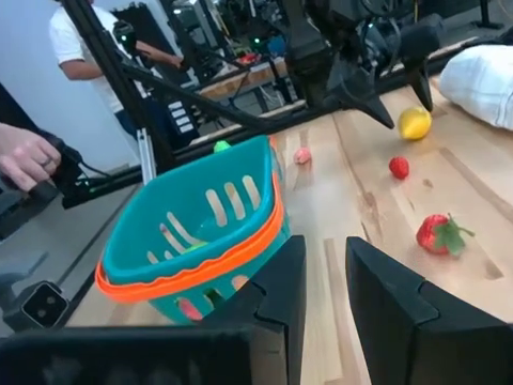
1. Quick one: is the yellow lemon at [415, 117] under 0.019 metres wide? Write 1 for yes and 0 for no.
0
